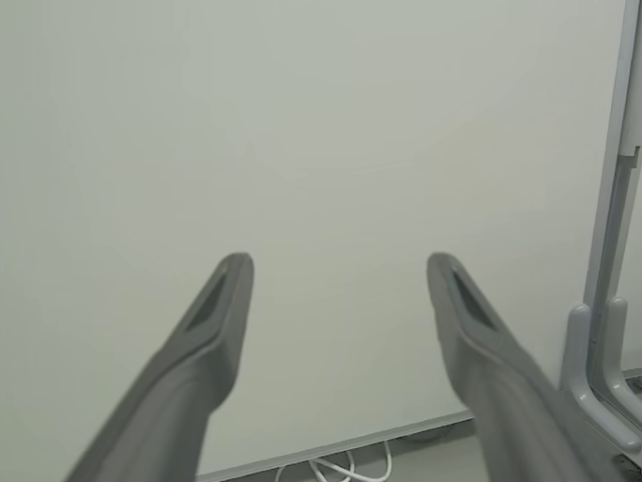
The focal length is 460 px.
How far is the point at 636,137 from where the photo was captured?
677mm

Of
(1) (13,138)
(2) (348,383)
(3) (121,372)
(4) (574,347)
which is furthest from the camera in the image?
(4) (574,347)

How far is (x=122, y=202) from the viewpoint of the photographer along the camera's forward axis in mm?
549

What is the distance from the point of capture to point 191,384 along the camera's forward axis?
77 millimetres

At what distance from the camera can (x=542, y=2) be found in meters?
0.57

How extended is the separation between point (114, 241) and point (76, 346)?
0.15 meters

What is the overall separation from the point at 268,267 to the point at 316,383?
203 millimetres

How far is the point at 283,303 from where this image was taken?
2.083ft

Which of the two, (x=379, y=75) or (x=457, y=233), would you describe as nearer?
(x=379, y=75)

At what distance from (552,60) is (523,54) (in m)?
0.05

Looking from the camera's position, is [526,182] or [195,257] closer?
[195,257]

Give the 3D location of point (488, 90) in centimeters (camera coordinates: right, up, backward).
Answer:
(22.6, 20.2, -59.9)

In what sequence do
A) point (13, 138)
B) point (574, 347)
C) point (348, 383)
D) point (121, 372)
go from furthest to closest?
point (574, 347) → point (348, 383) → point (121, 372) → point (13, 138)

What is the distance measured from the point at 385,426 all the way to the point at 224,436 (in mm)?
253

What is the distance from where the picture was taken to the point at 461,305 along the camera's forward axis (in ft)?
0.28

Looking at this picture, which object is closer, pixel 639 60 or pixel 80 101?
pixel 80 101

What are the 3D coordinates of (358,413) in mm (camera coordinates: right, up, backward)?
(60, -272, -724)

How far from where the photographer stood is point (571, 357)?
0.79 meters

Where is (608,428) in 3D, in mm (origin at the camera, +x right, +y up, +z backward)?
(478, -313, -725)

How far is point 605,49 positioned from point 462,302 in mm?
711

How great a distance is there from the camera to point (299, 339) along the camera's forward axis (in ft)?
2.16

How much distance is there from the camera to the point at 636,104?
0.66 metres

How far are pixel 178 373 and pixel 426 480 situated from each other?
0.79 meters
